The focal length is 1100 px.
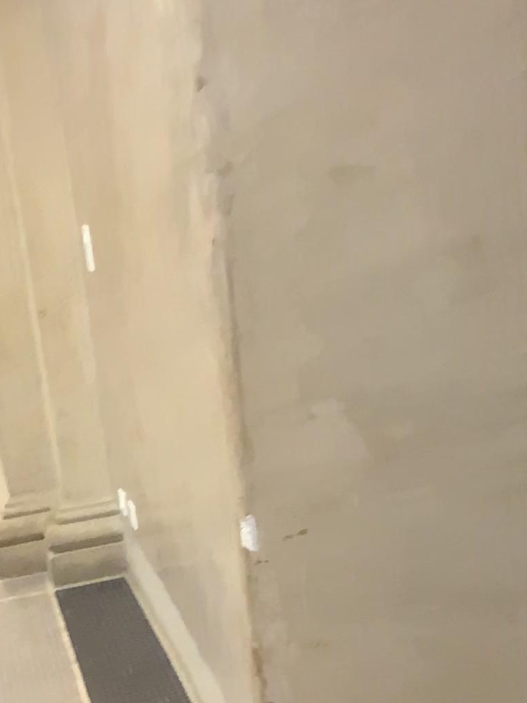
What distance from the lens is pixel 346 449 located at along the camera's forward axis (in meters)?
2.07

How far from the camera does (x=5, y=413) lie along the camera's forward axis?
3.95 metres

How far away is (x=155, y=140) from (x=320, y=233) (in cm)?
47

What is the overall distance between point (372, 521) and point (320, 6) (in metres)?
0.94

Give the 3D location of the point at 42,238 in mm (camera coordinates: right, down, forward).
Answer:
(-741, -377, 3701)

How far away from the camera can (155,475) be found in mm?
2873

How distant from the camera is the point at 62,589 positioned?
377 cm

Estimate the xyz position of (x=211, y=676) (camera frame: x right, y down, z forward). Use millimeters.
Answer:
(-120, 764, 2533)

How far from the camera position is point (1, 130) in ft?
12.1

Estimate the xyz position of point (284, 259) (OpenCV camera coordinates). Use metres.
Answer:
(0.04, -0.17, 2.00)

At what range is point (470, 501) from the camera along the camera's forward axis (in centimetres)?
210

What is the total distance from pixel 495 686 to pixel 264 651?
48 cm

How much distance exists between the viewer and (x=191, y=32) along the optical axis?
194cm

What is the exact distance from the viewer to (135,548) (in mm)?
3481

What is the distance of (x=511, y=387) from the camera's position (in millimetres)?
2062
